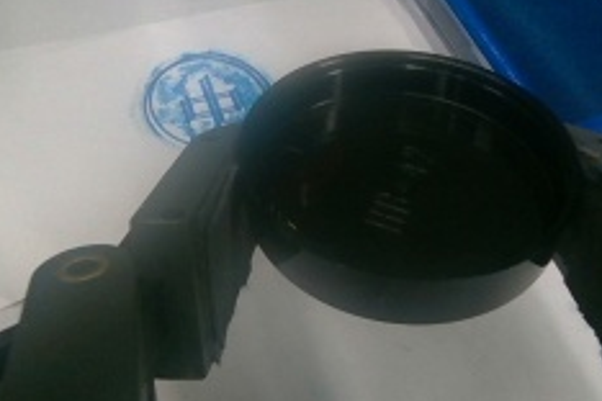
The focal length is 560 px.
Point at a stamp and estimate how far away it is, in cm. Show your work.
Position in the image: (204, 88)
Edge pixels: (147, 114), (254, 69)
Span in the image = sqrt((254 - 147)^2 + (114 - 69)^2) = 116 px
Real span: about 3.8 cm
Depth = focal length * real span / span in the image = 560 * 3.8 / 116 = 18.3 cm
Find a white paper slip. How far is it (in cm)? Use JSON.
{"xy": [81, 111], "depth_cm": 17.1}
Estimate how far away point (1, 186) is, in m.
0.15
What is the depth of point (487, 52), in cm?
19.8
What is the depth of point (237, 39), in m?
0.20
